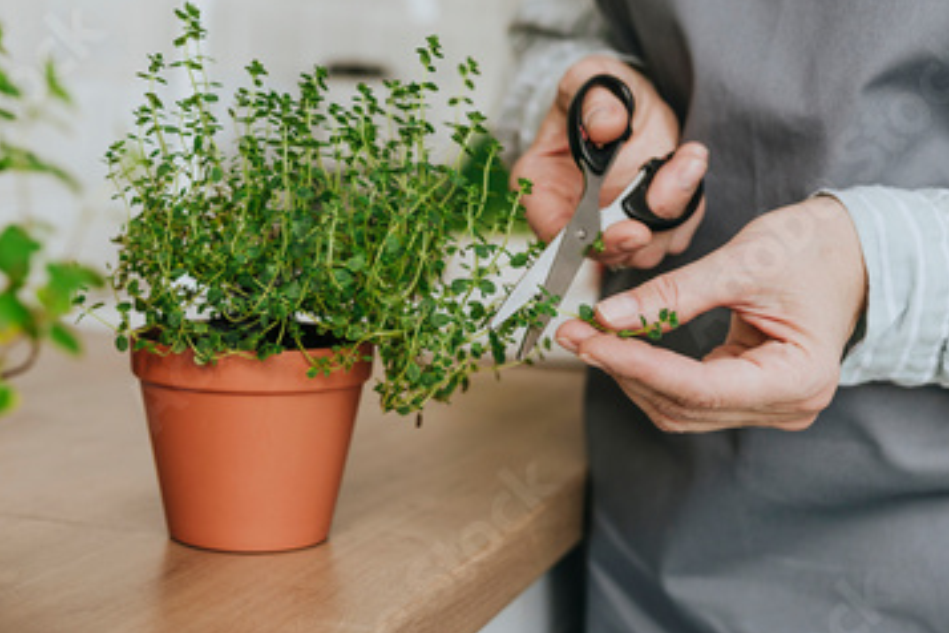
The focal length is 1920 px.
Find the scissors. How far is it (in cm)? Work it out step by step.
Location: (588, 211)
Endpoints: (519, 357), (633, 97)
Size in pixels = √((633 - 519)² + (357 - 97)²) = 284 px
Physical size ≈ 15.8 cm
Distance = focal length × physical size / size in pixels = 1920 × 15.8 / 284 = 106.8 cm
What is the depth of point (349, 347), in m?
0.976
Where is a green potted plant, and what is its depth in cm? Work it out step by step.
Location: (293, 283)
Endpoints: (219, 549), (421, 49)
Size in pixels = √((421 - 219)² + (549 - 49)²) = 539 px
Physical size ≈ 27.3 cm
Distance = focal length × physical size / size in pixels = 1920 × 27.3 / 539 = 97.2 cm
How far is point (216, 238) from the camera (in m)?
0.977
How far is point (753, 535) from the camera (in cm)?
116.6
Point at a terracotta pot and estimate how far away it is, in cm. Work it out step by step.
Location: (248, 448)
Endpoints: (144, 402), (338, 482)
Size in pixels = √((338 - 144)² + (482 - 402)²) = 210 px
Physical size ≈ 10.8 cm
Distance = focal length × physical size / size in pixels = 1920 × 10.8 / 210 = 98.7 cm
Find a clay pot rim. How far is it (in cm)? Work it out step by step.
Location: (248, 371)
Endpoints: (134, 371), (370, 373)
Size in pixels = √((370 - 134)² + (373 - 371)²) = 236 px
Physical size ≈ 11.9 cm
Distance = focal length × physical size / size in pixels = 1920 × 11.9 / 236 = 96.8 cm
